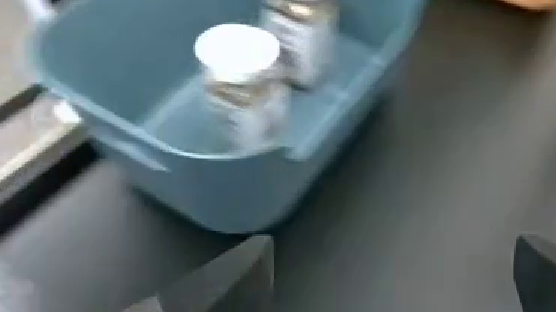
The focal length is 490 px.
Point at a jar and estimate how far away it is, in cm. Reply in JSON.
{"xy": [298, 15], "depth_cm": 38.7}
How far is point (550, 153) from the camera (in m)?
0.43
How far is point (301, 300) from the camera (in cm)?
33.5
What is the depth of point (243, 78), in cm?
31.6
